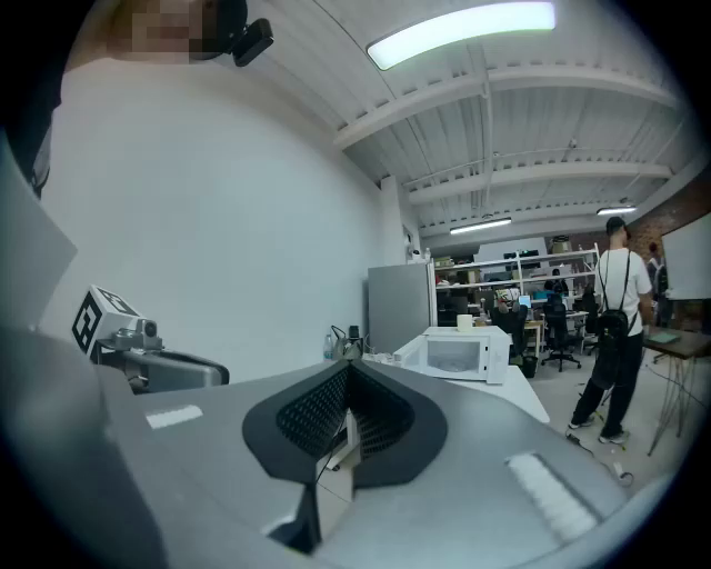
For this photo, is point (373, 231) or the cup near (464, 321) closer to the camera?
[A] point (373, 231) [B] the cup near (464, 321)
B
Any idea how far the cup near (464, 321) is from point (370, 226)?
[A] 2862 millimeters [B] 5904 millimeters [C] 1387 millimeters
C
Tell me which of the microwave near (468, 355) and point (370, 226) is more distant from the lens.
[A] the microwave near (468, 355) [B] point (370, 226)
B
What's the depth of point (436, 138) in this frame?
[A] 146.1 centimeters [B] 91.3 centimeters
A
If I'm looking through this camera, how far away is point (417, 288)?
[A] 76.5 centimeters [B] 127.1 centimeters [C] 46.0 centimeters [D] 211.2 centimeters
B
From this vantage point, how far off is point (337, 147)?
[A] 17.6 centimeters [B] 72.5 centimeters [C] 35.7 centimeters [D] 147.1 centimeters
D
